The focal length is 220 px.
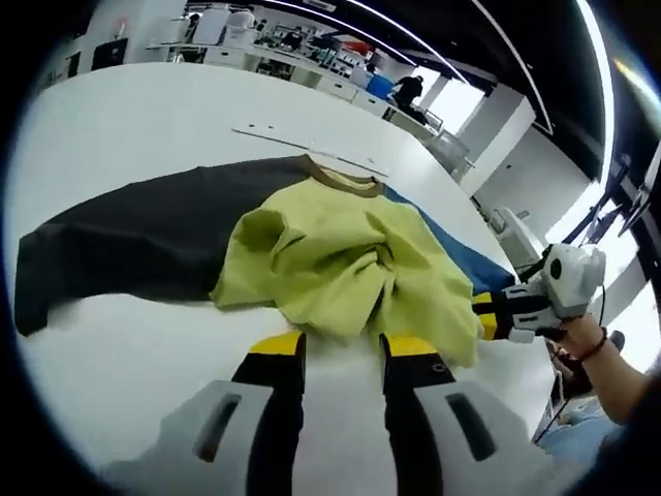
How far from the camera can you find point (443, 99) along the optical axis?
4.343 m

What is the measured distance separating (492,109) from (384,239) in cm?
475.3

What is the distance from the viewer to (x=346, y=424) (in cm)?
11.0

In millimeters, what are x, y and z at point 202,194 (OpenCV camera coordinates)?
(-127, -45, 170)

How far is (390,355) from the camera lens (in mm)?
84

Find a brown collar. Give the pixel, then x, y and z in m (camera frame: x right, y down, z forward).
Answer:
[345, 181], at (0.007, -0.086, 0.297)

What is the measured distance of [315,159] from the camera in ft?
1.025

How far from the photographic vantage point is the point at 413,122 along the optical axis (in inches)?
105.84

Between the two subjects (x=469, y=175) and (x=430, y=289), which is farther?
(x=469, y=175)

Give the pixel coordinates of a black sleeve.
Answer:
(124,242)

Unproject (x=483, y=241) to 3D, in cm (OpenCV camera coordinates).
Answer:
(37.2, -0.5, 47.9)

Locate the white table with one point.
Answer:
(124,124)

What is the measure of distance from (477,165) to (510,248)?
2446 mm

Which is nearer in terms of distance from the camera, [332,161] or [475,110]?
[332,161]

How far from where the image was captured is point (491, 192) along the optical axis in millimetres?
4020

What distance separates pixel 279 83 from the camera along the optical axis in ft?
1.899

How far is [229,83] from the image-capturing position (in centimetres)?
41.1

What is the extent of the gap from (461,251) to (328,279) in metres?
0.298

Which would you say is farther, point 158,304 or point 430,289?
point 430,289

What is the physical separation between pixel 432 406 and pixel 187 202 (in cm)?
21.4

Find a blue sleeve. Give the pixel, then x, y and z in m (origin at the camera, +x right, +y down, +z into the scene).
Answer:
(460, 253), at (0.210, 0.018, 0.341)
